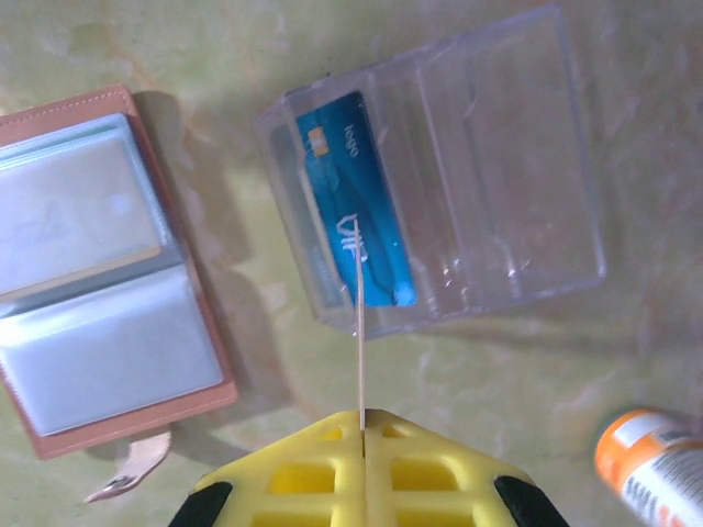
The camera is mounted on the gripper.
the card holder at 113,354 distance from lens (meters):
0.203
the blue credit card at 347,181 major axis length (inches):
3.3
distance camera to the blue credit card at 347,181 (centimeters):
17.1
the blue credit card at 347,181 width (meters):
0.029
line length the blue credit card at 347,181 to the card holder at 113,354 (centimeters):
14.0
